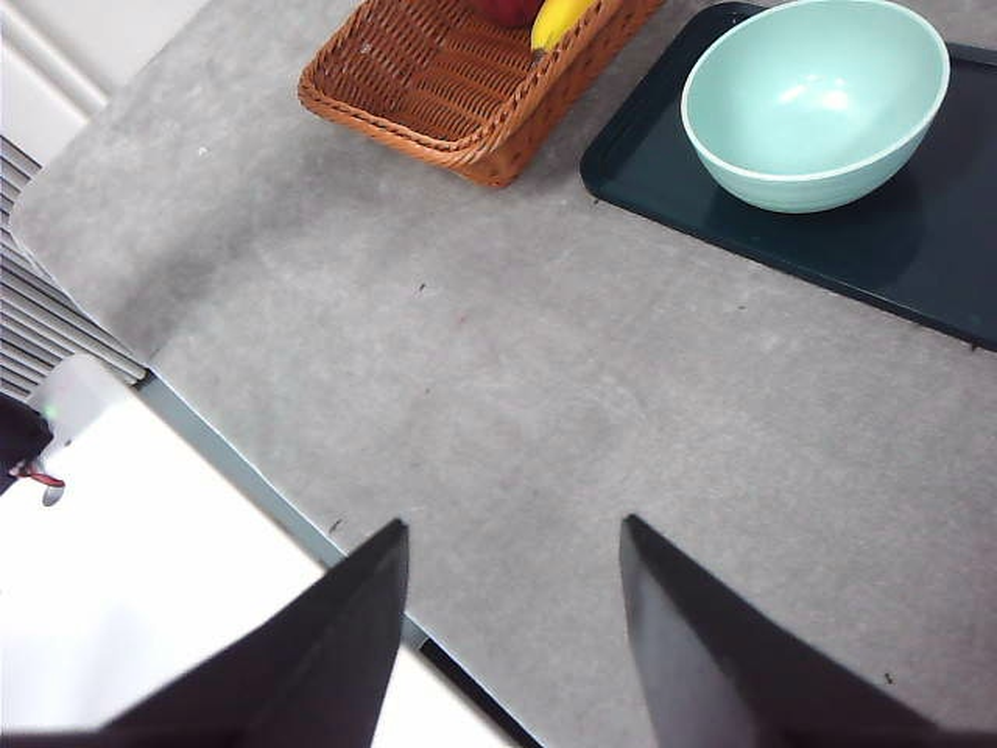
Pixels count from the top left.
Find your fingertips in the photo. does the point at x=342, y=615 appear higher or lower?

In the photo, the point at x=342, y=615 appears lower than the fingertips.

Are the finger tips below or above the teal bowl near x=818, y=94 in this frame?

In the frame, the finger tips are below the teal bowl near x=818, y=94.

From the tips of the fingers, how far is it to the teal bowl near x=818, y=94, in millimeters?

Around 369 mm to the teal bowl near x=818, y=94.

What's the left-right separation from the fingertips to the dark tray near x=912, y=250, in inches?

Estimate: 7.7 in right.

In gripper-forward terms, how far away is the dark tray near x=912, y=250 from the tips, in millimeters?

238 mm or so.

